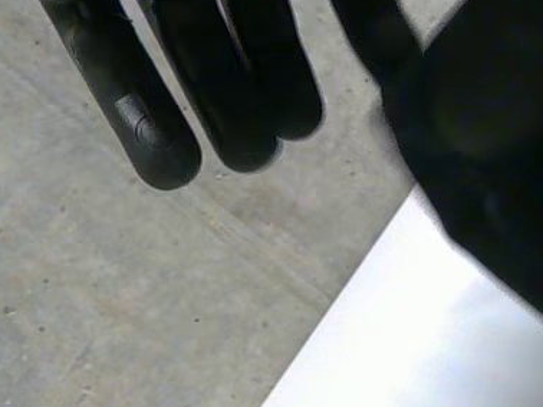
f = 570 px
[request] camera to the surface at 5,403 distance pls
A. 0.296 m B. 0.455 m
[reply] B. 0.455 m
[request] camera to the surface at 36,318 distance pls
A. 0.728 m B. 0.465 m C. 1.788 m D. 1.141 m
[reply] B. 0.465 m
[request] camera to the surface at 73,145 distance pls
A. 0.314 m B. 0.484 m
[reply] B. 0.484 m
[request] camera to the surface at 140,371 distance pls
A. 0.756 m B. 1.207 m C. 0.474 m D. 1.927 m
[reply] C. 0.474 m
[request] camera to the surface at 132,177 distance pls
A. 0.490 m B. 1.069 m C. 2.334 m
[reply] A. 0.490 m
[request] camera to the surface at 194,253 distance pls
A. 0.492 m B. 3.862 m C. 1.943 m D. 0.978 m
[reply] A. 0.492 m
